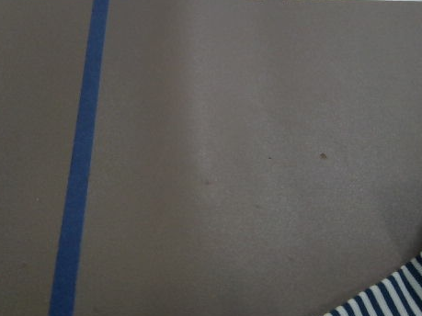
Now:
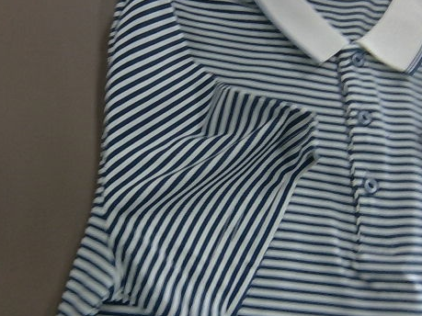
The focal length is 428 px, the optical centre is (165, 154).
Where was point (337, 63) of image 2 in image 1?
out of view
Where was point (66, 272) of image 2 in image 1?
out of view
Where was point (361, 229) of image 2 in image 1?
out of view
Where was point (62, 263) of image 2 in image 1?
out of view
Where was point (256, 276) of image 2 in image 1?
out of view
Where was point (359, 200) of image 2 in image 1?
out of view
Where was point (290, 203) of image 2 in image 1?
out of view
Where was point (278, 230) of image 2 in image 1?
out of view
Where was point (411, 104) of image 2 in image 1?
out of view
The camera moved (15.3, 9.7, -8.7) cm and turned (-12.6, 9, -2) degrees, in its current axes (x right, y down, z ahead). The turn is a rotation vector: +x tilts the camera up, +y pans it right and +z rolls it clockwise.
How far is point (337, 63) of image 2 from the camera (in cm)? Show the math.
In image 1: out of view, so can't triangulate
Depth ≈ 32.4 cm
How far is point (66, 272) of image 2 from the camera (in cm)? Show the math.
In image 1: out of view, so can't triangulate
Depth ≈ 24.8 cm
